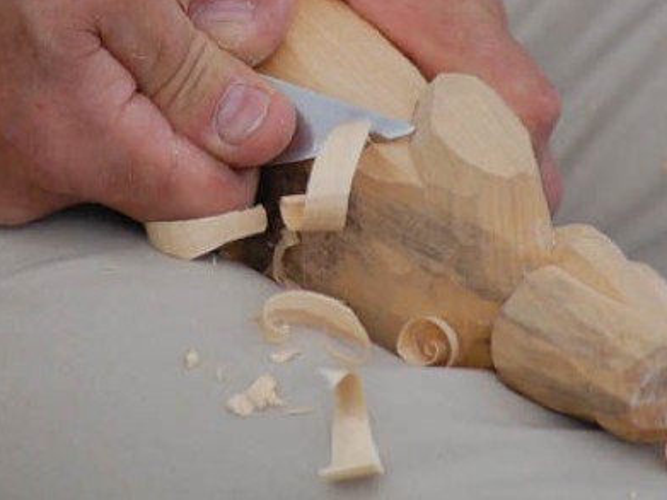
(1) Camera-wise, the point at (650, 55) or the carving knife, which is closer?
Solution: The carving knife
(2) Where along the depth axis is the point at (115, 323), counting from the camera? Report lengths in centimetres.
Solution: About 88.7 centimetres
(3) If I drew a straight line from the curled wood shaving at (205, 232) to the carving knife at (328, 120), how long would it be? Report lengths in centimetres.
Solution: About 5.0 centimetres
